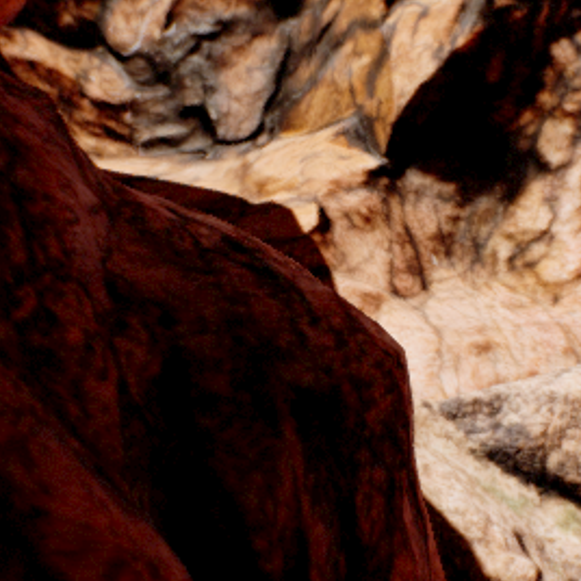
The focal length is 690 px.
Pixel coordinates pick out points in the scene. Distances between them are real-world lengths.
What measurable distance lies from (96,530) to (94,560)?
9 centimetres

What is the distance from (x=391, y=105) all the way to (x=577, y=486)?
344 inches

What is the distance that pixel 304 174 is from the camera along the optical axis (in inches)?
481

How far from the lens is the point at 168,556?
1915mm

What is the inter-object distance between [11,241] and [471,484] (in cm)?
551

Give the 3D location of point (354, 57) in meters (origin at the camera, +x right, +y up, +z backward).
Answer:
(1.34, 4.54, -14.22)

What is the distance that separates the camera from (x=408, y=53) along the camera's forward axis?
44.8ft

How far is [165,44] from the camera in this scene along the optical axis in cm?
1642

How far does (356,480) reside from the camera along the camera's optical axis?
2.94 meters

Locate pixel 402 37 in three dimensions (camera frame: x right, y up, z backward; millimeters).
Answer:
(2227, 4805, -13814)

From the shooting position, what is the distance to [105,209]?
3.51 meters

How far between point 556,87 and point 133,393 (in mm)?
13479

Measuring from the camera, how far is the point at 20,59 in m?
14.1

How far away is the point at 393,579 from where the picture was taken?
288cm

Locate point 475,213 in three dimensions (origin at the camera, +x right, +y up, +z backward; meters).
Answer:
(3.77, 1.48, -13.84)

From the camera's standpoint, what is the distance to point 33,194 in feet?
9.22

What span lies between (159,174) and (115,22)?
5.04 meters

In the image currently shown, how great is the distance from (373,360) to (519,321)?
332 inches
